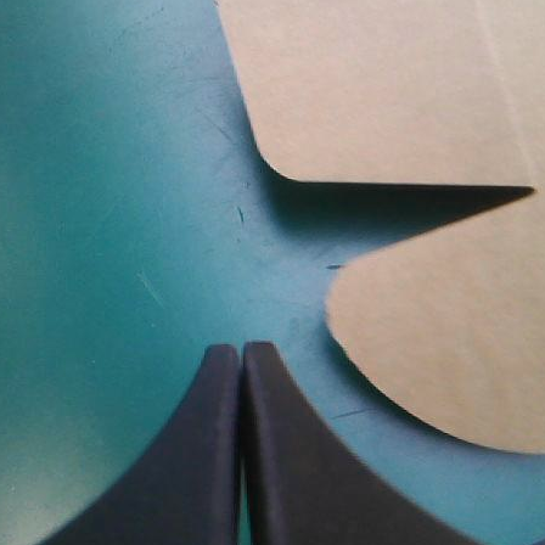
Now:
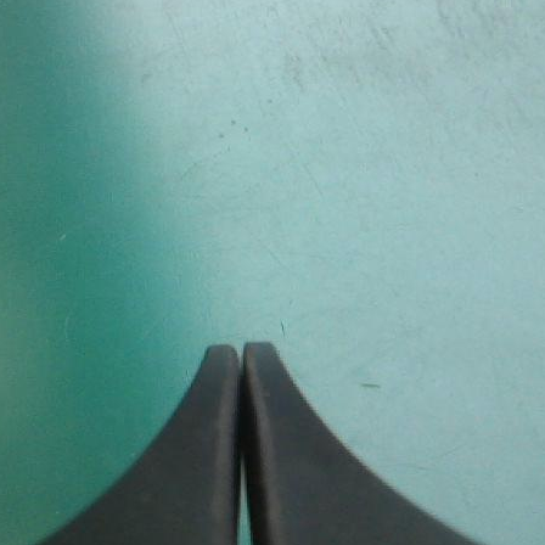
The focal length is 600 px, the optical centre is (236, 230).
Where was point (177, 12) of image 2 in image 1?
out of view
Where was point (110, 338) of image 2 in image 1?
[54, 245]
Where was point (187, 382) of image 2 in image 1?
[144, 283]
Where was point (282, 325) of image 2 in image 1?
[240, 211]
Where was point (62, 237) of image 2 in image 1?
out of view
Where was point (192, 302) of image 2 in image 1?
[140, 195]
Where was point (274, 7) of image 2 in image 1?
out of view
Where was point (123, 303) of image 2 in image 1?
[63, 204]
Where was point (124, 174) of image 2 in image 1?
[44, 51]
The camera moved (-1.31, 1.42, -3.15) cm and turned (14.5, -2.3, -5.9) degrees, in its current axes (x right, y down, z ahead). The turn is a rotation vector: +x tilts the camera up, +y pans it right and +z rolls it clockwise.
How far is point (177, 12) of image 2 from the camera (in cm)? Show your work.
Match in image 1: out of view, so can't triangulate
Depth by eye ≈ 44.7 cm
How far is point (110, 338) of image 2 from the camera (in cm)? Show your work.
Match in image 1: (54, 245)
Lens distortion: small
Without the rotation = (54, 245) rotated by (-14.5, 2.3, 5.9) degrees = (66, 381)
Parallax in x = 66 - 110 = -44 px
Pixels from centre = 66 - 236 = -170 px
Depth = (focal length × move right - pixels from centre × move ahead) / parallax = (600 × (-1.31) - (-170) × (-3.15)) / (-44) = (-786 - 535.5) / (-44) = -1321.5 / (-44) = 30.0 cm
